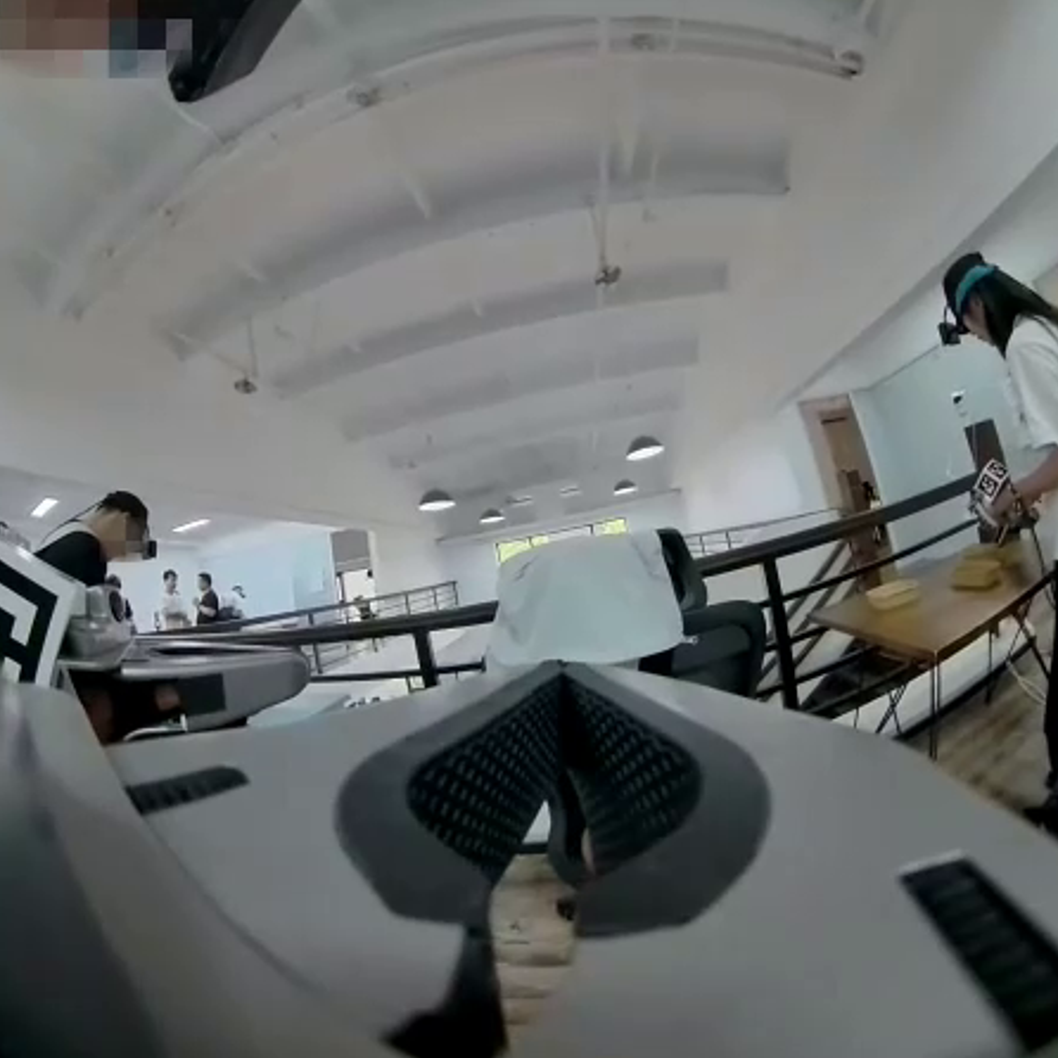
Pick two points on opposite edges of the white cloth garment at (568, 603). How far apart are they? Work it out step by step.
Actual size ≈ 27.1 cm
Edge pixels: (499, 610), (671, 593)
Apparent size = √((671 − 499)² + (610 − 593)²) = 173 px
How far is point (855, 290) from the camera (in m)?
2.038
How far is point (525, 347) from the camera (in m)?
4.557
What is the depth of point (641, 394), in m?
6.215
